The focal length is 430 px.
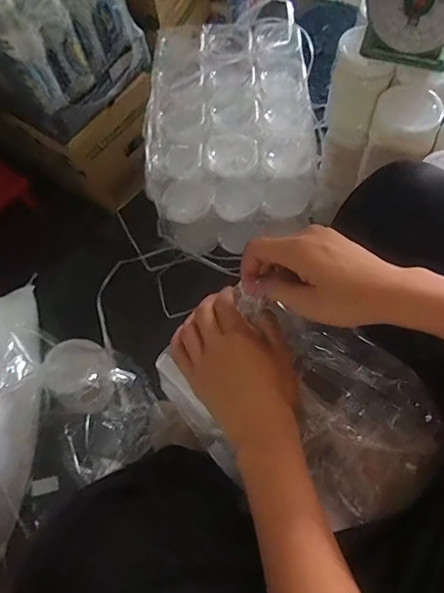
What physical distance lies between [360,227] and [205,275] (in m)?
0.719

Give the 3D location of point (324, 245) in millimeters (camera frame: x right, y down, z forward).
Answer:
(88, -38, 343)

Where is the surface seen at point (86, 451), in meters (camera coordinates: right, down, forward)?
(-0.223, 0.276, 0.769)

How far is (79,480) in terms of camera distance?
2.479 ft

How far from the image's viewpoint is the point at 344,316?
1.120 feet

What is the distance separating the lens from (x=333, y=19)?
51.13 inches

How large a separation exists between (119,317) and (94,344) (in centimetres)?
27.4

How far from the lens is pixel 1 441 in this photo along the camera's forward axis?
665 millimetres

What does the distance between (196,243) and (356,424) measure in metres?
0.646

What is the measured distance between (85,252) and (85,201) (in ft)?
0.467

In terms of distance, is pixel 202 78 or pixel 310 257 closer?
pixel 310 257

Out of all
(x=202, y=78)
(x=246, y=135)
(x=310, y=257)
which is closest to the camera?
(x=310, y=257)

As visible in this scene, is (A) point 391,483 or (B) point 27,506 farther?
(B) point 27,506

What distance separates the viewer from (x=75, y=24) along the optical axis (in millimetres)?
792

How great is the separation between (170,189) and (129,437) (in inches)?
17.47

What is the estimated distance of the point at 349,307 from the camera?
0.339m

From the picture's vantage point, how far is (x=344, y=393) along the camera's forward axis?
388 millimetres

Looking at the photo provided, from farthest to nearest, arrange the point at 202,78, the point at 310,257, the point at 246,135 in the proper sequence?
the point at 202,78 → the point at 246,135 → the point at 310,257

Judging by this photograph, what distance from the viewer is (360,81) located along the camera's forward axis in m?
0.651

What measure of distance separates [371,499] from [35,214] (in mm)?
1060

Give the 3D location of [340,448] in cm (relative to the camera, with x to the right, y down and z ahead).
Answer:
(11.4, 14.4, 37.8)

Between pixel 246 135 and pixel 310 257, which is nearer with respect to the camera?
pixel 310 257

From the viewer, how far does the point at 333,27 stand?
1.293m
